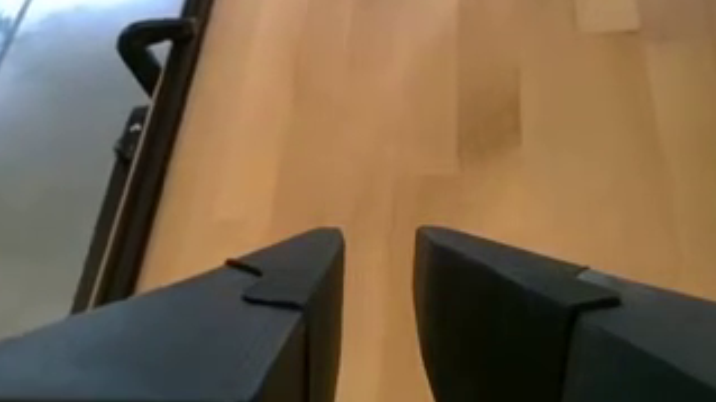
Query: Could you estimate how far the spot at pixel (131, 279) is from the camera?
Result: Approx. 565 mm.
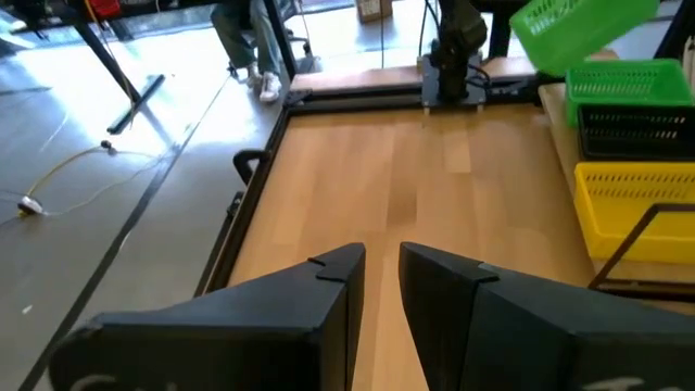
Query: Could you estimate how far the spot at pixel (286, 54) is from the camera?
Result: Approx. 2749 mm.
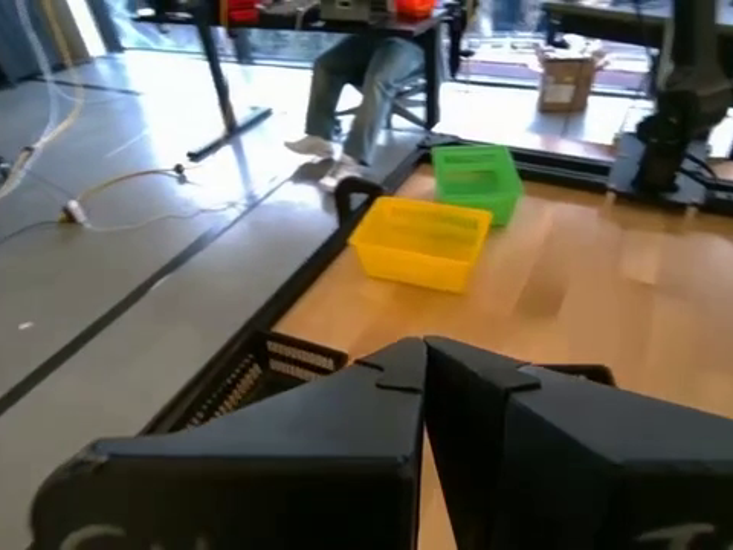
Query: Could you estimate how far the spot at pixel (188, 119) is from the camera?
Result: Approx. 3822 mm.
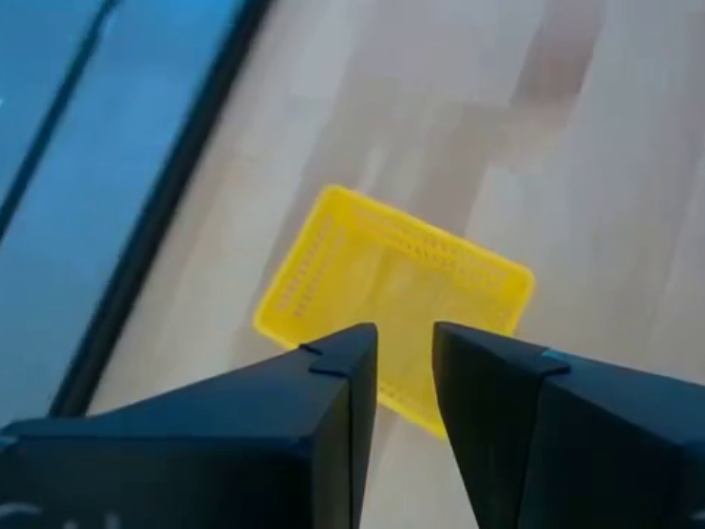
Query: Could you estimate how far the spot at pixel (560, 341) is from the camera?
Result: Approx. 334 mm.
